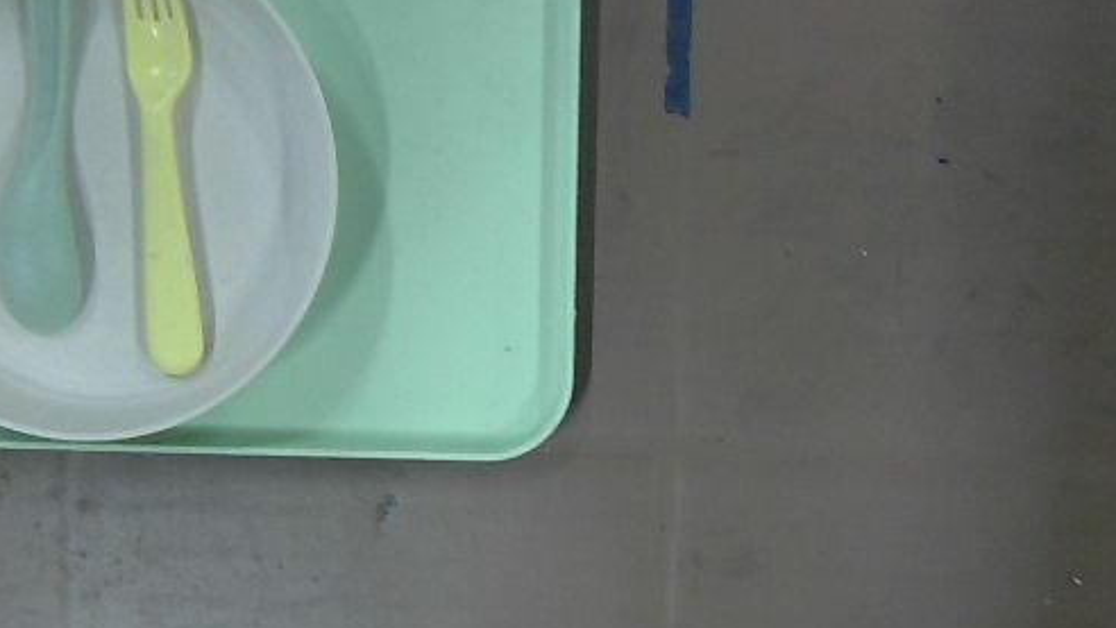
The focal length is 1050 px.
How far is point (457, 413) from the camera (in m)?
0.43
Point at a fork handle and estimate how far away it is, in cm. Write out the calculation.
Pixel: (168, 259)
Endpoints: (155, 105), (178, 374)
Apparent size = √((178 - 155)² + (374 - 105)²) = 270 px
True size ≈ 10.7 cm
Distance = focal length × true size / apparent size = 1050 × 10.7 / 270 = 41.6 cm
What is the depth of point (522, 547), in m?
0.44
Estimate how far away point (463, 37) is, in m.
0.42
